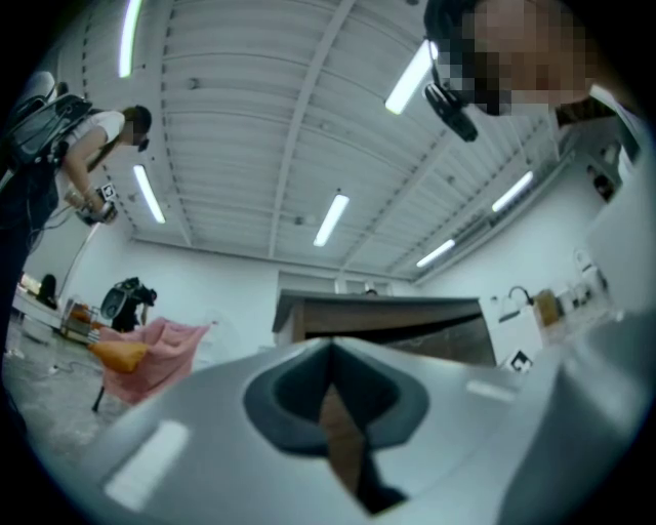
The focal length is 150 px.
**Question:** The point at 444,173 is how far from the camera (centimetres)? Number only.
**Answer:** 200

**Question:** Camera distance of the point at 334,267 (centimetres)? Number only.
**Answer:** 396

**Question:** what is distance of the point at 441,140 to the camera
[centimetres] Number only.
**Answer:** 152

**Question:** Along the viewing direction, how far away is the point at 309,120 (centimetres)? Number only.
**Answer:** 140

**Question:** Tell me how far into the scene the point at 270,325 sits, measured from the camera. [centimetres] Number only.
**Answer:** 284

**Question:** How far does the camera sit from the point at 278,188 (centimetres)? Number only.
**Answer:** 198

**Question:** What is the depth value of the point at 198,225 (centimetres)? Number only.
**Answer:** 252

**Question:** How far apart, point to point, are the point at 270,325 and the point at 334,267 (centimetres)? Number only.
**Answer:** 208

